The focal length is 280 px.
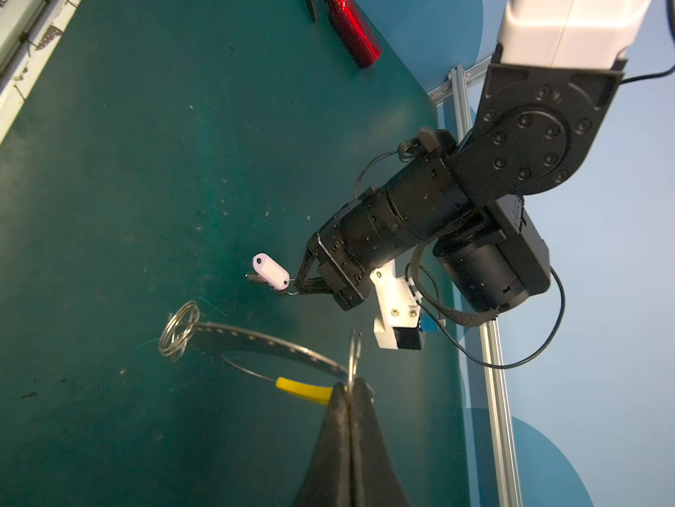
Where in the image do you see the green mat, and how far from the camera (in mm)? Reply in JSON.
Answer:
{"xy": [112, 197], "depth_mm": 222}

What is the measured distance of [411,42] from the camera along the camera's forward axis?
0.659 metres

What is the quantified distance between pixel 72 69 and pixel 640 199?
797mm

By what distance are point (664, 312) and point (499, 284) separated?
1.522ft

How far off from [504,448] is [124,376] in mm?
596

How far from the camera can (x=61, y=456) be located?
190 mm

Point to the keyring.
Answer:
(270, 339)

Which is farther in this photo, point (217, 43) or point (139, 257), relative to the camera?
point (217, 43)

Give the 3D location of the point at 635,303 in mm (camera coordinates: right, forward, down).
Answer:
(502, 474, 78)

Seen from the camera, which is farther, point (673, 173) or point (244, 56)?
point (673, 173)

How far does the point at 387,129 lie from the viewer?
0.558 m

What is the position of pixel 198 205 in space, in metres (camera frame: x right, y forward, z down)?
(-0.131, 0.269, -0.044)

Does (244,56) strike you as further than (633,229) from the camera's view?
No

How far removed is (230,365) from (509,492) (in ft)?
1.753

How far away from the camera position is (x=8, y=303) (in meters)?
0.181

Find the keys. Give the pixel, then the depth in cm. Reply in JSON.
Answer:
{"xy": [271, 271], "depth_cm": 26.8}

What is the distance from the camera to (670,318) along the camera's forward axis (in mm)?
446

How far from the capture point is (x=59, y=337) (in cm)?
19.4

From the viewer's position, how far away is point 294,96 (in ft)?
1.257

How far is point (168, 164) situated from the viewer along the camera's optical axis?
25.5cm
